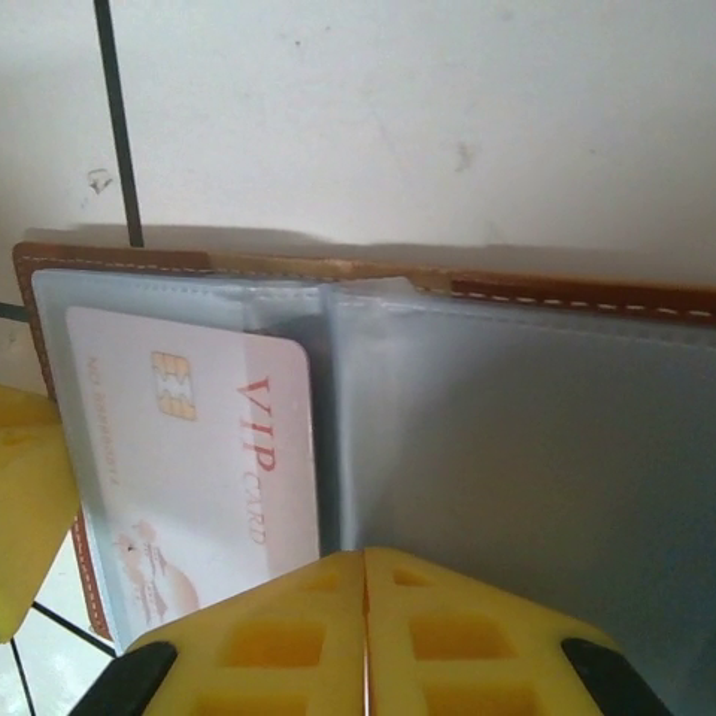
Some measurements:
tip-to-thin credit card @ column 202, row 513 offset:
left: 3 centimetres; up: 0 centimetres; forward: 1 centimetre
